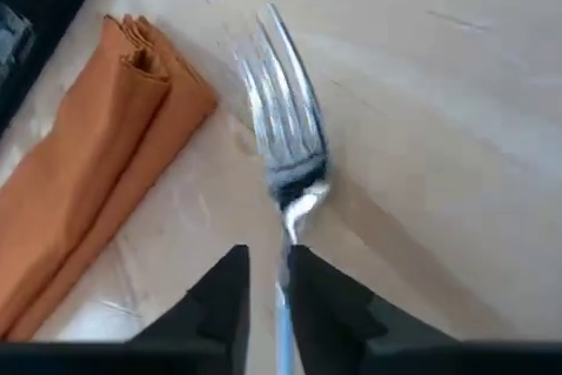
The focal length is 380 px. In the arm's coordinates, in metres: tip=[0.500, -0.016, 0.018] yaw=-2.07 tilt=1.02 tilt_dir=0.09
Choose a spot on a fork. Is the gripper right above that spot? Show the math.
Fork: pixel (281, 125)
Where the gripper would land: (321, 277)
Gap right in the picture ≈ -0.010 m
Gap up in the picture ≈ 0.065 m
Picture right, in the arm's axes = (cos(yaw), sin(yaw)) = (cos(-2.07), sin(-2.07)) = (-0.479, -0.878)
Picture up, in the arm's axes = (-sin(yaw), cos(yaw)) = (0.878, -0.479)
Move = gap right × picture right + gap up × picture up = -0.010 × (-0.479, -0.878) + 0.065 × (0.878, -0.479) = (0.062, -0.022) m
Target = tip + move = (0.500, -0.016) + (0.062, -0.022) = (0.562, -0.038) m
Distance to move = √(0.062² + (-0.022)²) = 0.066 m
Lined up (within 0.02 m)? 0.066 ≥ 0.02, so no
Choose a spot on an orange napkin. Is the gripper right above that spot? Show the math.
Orange napkin: pixel (85, 172)
Where the gripper would land: (321, 277)
Gap right in the picture ≈ -0.120 m
Gap up in the picture ≈ 0.070 m
Picture right, in the arm's axes = (cos(yaw), sin(yaw)) = (cos(-2.07), sin(-2.07)) = (-0.479, -0.878)
Picture up, in the arm's axes = (-sin(yaw), cos(yaw)) = (0.878, -0.479)
Move = gap right × picture right + gap up × picture up = -0.120 × (-0.479, -0.878) + 0.070 × (0.878, -0.479) = (0.119, 0.072) m
Target = tip + move = (0.500, -0.016) + (0.119, 0.072) = (0.619, 0.056) m
Distance to move = √(0.119² + 0.072²) = 0.139 m
Lined up (within 0.02 m)? 0.139 ≥ 0.02, so no
